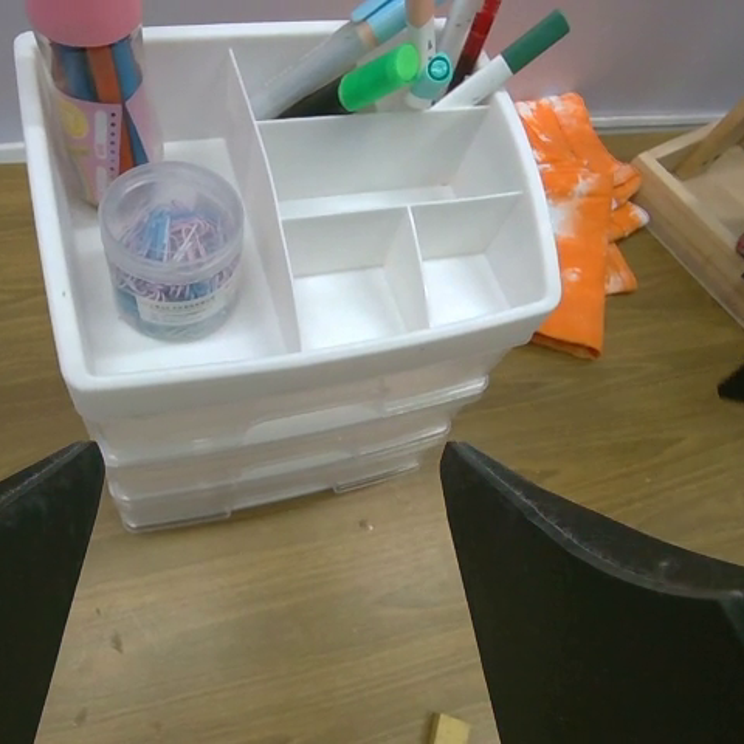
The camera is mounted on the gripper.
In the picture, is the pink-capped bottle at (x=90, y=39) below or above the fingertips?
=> above
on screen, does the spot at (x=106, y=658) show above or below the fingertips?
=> below
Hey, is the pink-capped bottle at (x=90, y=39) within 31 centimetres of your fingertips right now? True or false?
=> true
